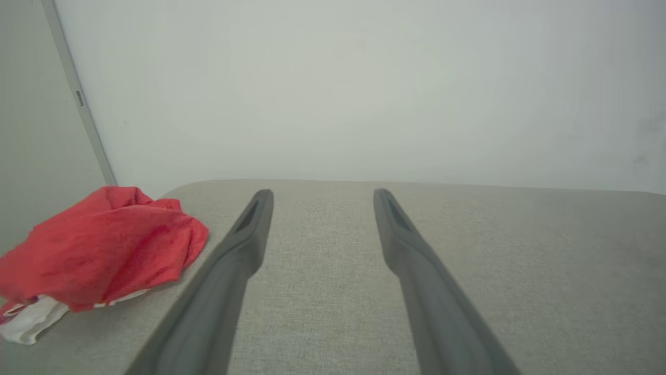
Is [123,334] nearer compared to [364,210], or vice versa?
[123,334]

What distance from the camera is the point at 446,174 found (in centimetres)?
66.6

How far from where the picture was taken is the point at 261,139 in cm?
66.1

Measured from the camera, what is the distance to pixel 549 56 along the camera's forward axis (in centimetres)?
53.8

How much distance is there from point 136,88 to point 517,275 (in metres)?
0.85

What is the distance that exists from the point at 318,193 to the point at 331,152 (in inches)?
8.93

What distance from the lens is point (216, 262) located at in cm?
7.1

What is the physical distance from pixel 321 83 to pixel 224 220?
0.38 metres

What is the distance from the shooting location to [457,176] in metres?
0.67

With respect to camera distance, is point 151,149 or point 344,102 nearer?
point 344,102

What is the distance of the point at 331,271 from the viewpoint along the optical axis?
0.28 meters

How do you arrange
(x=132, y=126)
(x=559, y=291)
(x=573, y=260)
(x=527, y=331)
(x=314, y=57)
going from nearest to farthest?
(x=527, y=331), (x=559, y=291), (x=573, y=260), (x=314, y=57), (x=132, y=126)

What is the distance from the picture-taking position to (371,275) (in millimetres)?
277

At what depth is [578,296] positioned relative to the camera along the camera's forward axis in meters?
0.25

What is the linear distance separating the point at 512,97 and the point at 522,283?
487 millimetres

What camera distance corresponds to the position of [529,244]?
32.2 cm

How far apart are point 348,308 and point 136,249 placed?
0.22 meters

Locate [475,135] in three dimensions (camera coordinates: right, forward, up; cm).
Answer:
(35.9, 62.0, 11.0)

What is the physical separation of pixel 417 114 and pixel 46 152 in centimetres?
87.5

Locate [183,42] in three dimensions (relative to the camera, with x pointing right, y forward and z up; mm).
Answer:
(-336, 575, 315)

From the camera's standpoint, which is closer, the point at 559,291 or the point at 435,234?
the point at 559,291

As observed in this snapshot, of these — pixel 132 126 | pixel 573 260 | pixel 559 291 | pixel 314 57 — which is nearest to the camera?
pixel 559 291

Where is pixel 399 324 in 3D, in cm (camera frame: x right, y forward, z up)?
(6.3, 22.8, -13.2)
